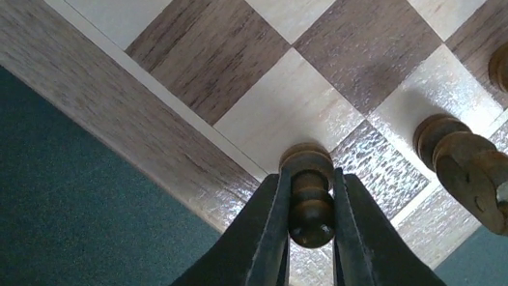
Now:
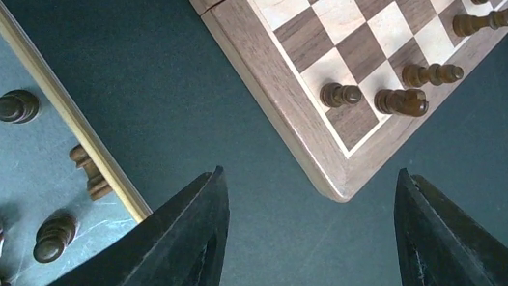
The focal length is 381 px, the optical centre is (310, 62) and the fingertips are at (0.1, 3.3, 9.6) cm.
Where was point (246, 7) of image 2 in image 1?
[42, 13]
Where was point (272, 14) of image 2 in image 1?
[112, 11]
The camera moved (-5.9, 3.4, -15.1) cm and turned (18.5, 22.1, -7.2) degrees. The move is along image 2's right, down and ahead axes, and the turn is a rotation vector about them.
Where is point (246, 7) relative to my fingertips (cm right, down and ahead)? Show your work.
Match in image 1: (42, 13)
Lens distortion: small
Without the rotation = (42, 13) rotated by (-18.5, -22.1, 7.2) degrees = (-271, 83)
Parallax in x = -271 - 246 = -517 px
Pixels from centre = -271 - 310 = -581 px
Depth = (focal length * move right - pixels from centre * move ahead) / parallax = (381 * (-5.9) - (-581) * (-15.1)) / (-517) = (-2247.9 - 8773.1) / (-517) = -11021 / (-517) = 21.3 cm
Right of the camera = (x - centre x) * depth / focal length = (246 - 310) * 21.3 / 381 = -3.6 cm
Down from the camera = (y - centre y) * depth / focal length = (7 - 62) * 21.3 / 381 = -3.1 cm
From the fingertips = (right, down, depth) - fingertips = (-3.6, -3.1, 21.3) - (0.1, 3.3, 9.6) = (-3.7, -6.4, 11.7) cm
Between the fingers? no
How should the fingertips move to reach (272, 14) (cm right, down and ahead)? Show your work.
Match in image 1: (112, 11)
Lens distortion: small
Without the rotation = (112, 11) rotated by (-18.5, -22.1, 7.2) degrees = (-132, 95)
Parallax in x = -132 - 272 = -404 px
Pixels from centre = -132 - 310 = -442 px
Depth = (focal length * move right - pixels from centre * move ahead) / parallax = (381 * (-5.9) - (-442) * (-15.1)) / (-404) = (-2247.9 - 6674.2) / (-404) = -8922.1 / (-404) = 22.1 cm
Right of the camera = (x - centre x) * depth / focal length = (272 - 310) * 22.1 / 381 = -2.2 cm
Down from the camera = (y - centre y) * depth / focal length = (14 - 62) * 22.1 / 381 = -2.8 cm
From the fingertips = (right, down, depth) - fingertips = (-2.2, -2.8, 22.1) - (0.1, 3.3, 9.6) = (-2.3, -6.1, 12.5) cm
Between the fingers? no
